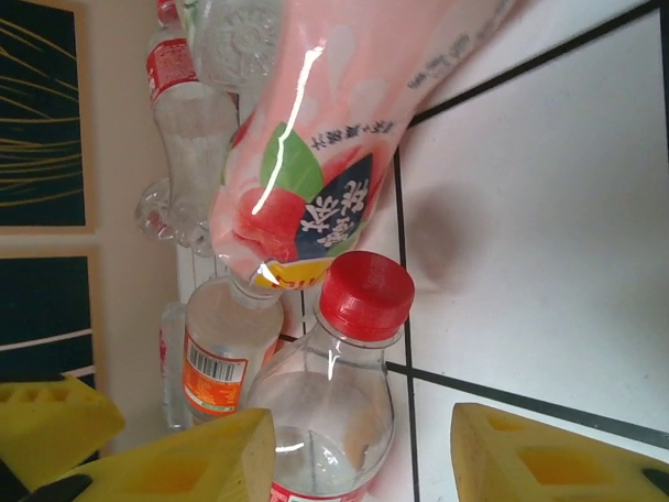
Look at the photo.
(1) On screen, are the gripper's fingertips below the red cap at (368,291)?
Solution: Yes.
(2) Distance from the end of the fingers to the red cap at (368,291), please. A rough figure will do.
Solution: 5 cm.
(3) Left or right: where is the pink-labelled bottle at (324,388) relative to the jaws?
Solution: Left.
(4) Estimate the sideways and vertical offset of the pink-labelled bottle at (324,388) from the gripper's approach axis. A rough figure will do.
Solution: Left: 1 cm, down: 4 cm.
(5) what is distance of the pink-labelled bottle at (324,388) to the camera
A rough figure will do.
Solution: 16 cm.
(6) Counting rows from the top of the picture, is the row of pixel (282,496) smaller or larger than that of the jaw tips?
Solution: Larger.
